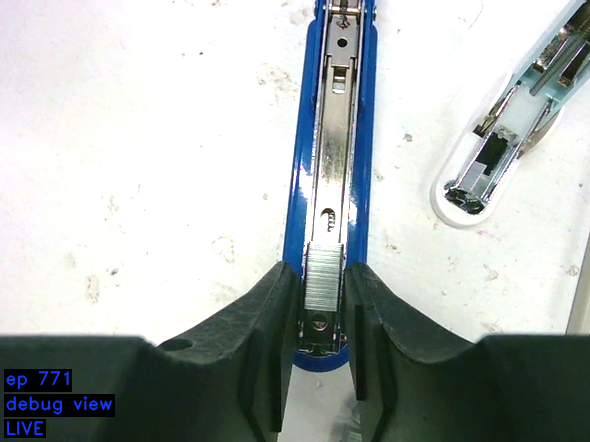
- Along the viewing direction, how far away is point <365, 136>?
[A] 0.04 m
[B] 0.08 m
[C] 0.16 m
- C
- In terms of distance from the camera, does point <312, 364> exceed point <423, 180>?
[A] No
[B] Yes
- A
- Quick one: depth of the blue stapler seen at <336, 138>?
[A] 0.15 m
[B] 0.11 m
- A
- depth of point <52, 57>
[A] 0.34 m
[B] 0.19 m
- B
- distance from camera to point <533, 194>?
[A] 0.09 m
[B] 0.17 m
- B
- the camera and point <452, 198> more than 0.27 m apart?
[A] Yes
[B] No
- B
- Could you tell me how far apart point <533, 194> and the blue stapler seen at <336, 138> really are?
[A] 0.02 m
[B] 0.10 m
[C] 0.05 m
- B
